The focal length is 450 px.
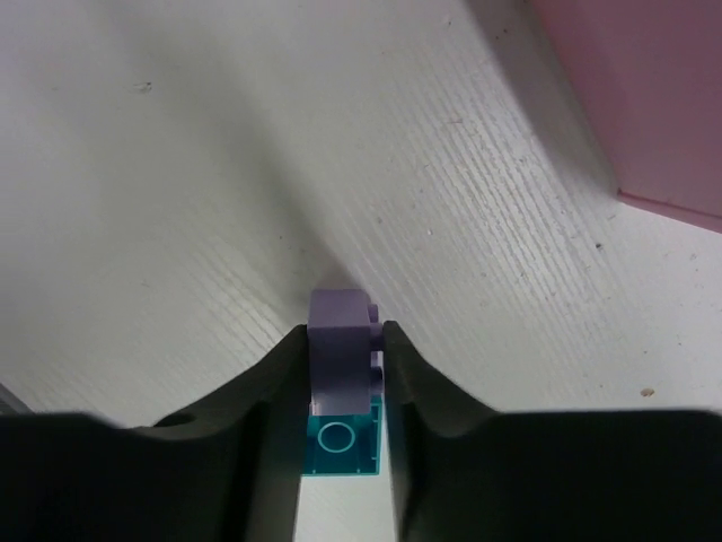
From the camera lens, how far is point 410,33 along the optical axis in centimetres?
13.6

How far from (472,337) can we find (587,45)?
0.102m

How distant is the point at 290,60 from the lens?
13.7 centimetres

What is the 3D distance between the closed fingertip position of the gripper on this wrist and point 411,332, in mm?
31

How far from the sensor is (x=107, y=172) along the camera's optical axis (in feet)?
0.474

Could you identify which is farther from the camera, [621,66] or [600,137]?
[600,137]

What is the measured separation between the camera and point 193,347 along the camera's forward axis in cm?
16.6

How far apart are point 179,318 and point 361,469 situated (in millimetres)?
85

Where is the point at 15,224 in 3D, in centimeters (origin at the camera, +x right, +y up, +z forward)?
(-11.7, 1.7, 14.8)

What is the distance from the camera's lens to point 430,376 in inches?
3.78

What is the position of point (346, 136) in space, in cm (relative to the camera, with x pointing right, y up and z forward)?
(-0.5, 4.5, 14.5)

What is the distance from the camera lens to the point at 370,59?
138 millimetres

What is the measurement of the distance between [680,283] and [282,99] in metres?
0.160

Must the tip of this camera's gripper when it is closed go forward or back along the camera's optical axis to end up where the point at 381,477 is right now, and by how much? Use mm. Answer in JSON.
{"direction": "forward", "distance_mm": 41}

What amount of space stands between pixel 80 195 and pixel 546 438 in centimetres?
16.1

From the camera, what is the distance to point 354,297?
15.4cm

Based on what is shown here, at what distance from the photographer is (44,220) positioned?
5.83 inches

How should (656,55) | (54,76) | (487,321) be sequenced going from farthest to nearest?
(487,321) > (54,76) > (656,55)

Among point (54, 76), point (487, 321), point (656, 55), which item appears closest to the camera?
point (656, 55)

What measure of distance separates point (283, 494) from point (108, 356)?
0.109m

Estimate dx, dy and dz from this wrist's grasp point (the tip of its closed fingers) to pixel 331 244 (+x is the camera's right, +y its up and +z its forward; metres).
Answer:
(-0.006, 0.030, 0.007)

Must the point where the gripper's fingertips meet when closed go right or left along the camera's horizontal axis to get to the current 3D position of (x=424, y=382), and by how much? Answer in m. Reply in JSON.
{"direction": "right", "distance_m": 0.018}

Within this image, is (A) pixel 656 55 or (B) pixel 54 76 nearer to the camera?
(A) pixel 656 55

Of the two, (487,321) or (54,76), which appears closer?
(54,76)

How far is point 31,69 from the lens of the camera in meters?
0.134

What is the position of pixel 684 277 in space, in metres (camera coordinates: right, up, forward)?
(0.122, -0.001, 0.167)

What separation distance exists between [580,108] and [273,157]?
0.335 ft
